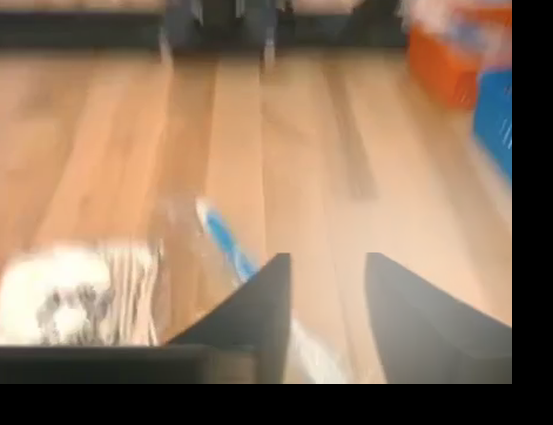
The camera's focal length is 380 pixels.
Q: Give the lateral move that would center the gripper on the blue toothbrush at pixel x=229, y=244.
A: Left by 0.057 m.
